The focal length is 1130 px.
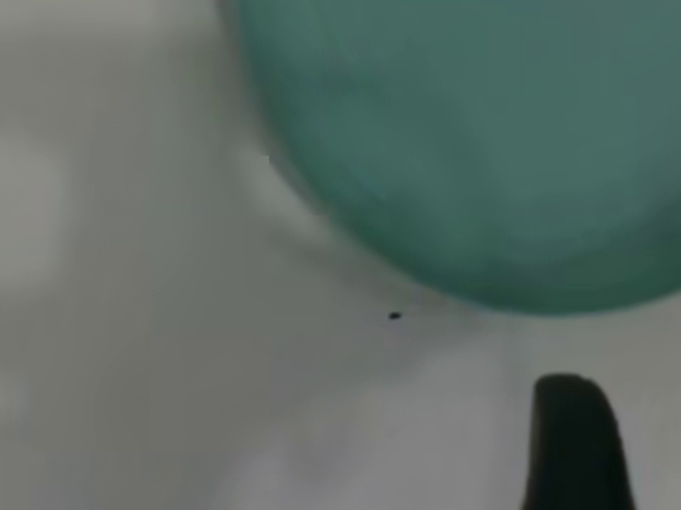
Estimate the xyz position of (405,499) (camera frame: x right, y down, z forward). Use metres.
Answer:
(0.021, 0.077, 0.362)

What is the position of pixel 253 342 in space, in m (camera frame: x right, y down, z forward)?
(-0.027, 0.027, 0.350)

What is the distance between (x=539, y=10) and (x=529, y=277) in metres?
0.084

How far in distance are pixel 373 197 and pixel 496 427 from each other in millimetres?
85

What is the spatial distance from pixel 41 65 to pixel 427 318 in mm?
138

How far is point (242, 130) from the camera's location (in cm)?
34.3

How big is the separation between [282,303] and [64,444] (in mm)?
76

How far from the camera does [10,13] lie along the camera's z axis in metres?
0.331

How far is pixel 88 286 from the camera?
342 mm

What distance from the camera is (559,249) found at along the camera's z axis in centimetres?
35.6

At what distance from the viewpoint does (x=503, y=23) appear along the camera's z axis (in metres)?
0.347

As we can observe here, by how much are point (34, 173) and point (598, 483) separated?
26.4cm

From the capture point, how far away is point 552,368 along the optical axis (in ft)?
1.195

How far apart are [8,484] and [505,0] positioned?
0.208 m

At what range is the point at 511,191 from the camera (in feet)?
1.156

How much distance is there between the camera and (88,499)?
34.8 cm

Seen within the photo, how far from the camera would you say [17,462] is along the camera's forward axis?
344mm

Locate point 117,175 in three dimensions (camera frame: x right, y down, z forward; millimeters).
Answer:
(-66, -24, 340)
